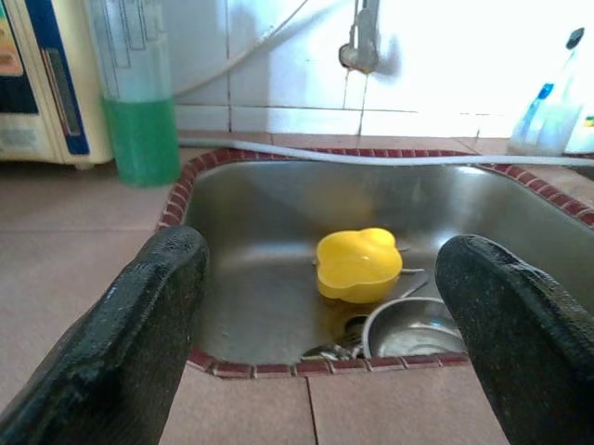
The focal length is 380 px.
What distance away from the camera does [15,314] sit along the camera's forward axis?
0.205 metres

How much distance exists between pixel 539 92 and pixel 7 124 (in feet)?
1.915

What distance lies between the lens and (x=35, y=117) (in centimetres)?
31.5

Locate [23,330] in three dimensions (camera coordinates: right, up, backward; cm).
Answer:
(-14.7, -5.7, -19.6)

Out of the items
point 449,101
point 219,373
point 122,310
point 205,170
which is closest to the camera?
point 122,310

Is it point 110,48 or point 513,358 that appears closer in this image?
point 513,358

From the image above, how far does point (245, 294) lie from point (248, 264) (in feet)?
0.144

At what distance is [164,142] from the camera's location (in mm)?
347

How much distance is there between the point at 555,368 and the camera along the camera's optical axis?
0.198 feet

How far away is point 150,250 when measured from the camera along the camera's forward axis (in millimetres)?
81

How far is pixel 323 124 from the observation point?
21.13 inches

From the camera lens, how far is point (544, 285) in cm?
7.0

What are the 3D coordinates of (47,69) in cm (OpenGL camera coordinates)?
(-20.5, 12.6, -30.0)

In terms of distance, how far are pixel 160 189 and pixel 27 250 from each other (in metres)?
0.124

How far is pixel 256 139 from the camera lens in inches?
19.84

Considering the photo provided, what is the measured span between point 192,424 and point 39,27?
0.312 m

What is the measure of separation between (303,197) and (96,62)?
269mm

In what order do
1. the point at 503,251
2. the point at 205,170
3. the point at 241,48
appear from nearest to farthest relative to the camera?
the point at 503,251 < the point at 205,170 < the point at 241,48

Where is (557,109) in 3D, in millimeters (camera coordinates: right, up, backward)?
(326, 143, -464)

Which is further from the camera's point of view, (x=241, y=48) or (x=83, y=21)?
(x=241, y=48)

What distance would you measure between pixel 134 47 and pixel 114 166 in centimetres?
13.4

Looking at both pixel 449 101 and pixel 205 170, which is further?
pixel 449 101

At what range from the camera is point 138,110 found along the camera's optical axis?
32.0 cm
